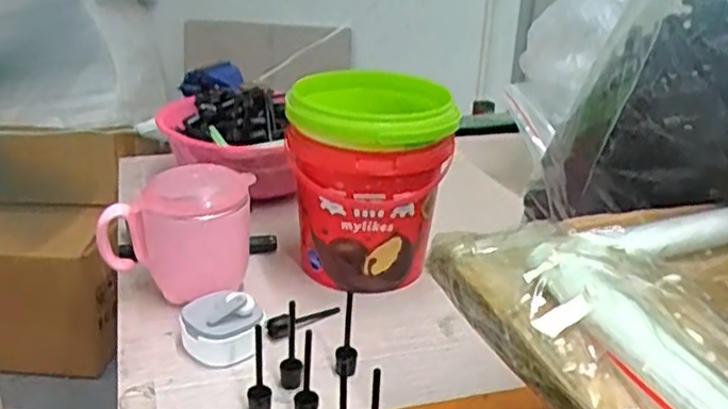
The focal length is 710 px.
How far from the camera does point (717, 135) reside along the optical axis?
16.63 inches

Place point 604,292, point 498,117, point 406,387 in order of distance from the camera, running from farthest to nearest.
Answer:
point 498,117 > point 406,387 > point 604,292

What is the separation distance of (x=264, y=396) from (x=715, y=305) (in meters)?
0.264

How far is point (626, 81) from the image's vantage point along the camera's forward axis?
0.433 metres

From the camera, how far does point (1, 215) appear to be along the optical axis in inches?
57.55

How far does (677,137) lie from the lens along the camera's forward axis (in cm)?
43.1

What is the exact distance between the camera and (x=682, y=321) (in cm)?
29.0

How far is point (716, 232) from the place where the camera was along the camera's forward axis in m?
0.361

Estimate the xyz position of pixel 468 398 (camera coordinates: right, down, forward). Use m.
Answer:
(0.068, 0.127, 0.462)

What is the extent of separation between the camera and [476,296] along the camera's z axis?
332mm

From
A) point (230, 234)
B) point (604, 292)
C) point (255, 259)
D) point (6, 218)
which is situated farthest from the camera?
point (6, 218)

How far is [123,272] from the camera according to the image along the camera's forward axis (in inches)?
21.67

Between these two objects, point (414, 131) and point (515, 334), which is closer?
point (515, 334)

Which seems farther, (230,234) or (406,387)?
(230,234)

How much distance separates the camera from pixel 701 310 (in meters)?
0.303

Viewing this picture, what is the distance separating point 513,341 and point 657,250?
97 mm

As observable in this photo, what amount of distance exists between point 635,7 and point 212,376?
1.258 feet

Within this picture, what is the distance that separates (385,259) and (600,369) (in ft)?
0.980

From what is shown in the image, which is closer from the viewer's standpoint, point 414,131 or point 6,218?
point 414,131

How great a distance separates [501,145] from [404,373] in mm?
503

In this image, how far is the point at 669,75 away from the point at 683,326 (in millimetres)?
194

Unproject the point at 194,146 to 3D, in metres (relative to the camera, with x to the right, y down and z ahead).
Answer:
(-0.158, -0.054, 0.657)

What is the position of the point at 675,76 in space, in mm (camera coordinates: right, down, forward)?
(186, -77, 424)
